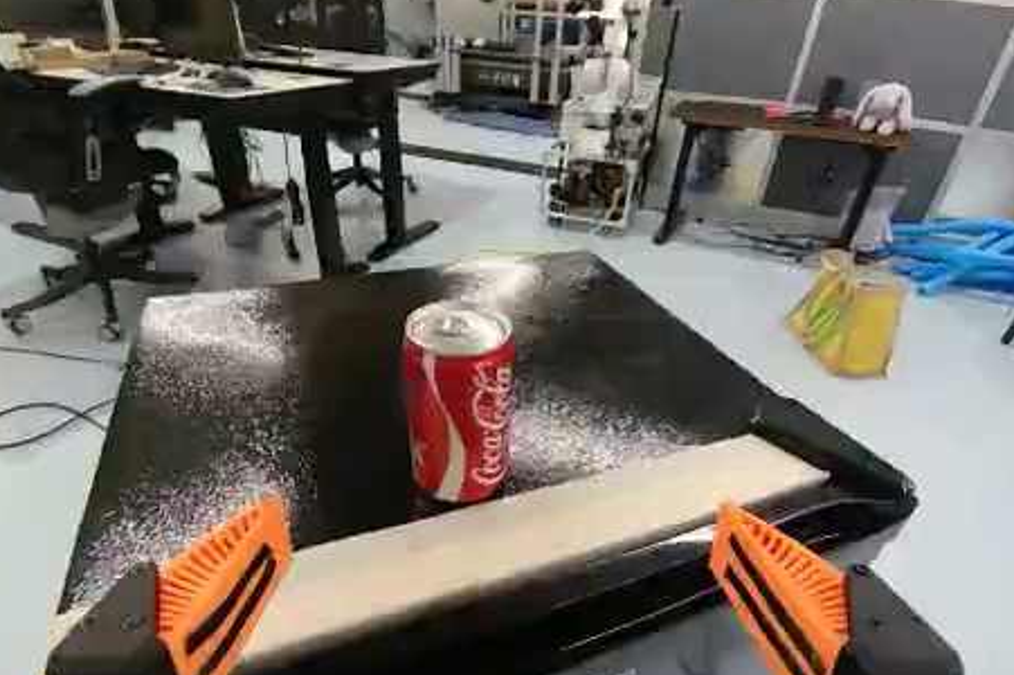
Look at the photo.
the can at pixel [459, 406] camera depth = 27.4 centimetres
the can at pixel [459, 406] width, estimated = 5.9 centimetres
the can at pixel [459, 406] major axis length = 11.7 centimetres
